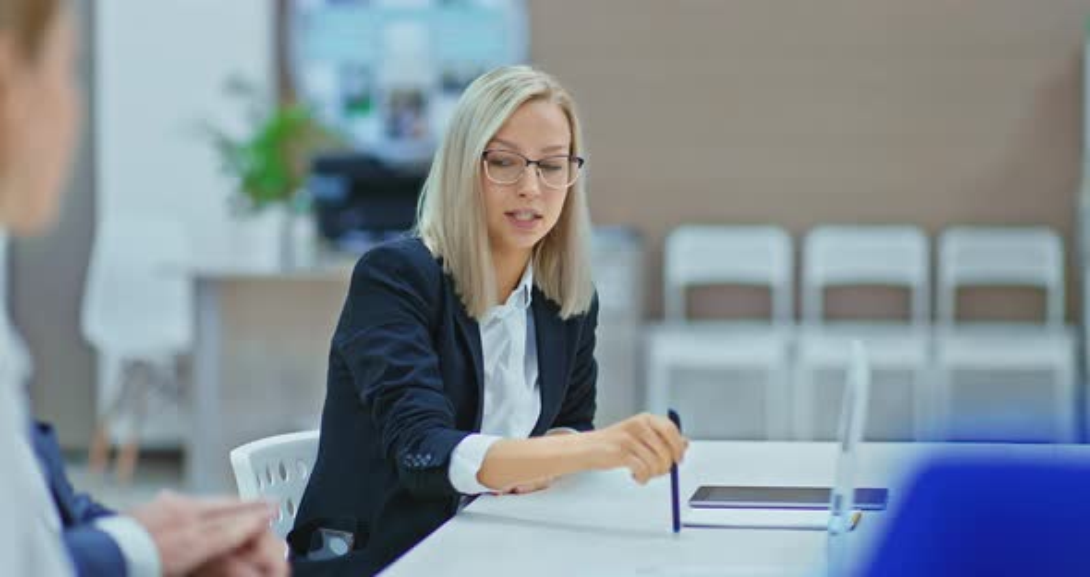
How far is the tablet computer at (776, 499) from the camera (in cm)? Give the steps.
Endpoints: (690, 497), (888, 499)
Physical span ≈ 22.7 cm
Span in pixels = √((888 − 690)² + (499 − 497)²) = 198 px
Focal length ≈ 2620 px
Depth = focal length × physical span ÷ span in pixels = 2620 × 22.7 ÷ 198 = 300.4 cm
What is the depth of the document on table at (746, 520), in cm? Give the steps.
Endpoints: (681, 517), (829, 520)
Physical span ≈ 15.8 cm
Span in pixels = √((829 − 681)² + (520 − 517)²) = 148 px
Depth = focal length × physical span ÷ span in pixels = 2620 × 15.8 ÷ 148 = 279.7 cm
